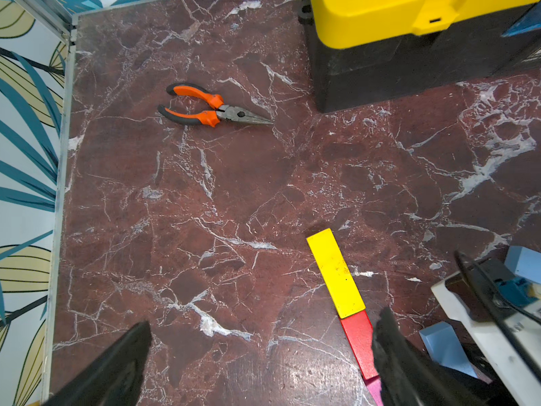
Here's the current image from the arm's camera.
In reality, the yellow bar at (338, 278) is 0.03 meters wide.
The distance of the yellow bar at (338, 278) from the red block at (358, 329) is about 0.05 meters.
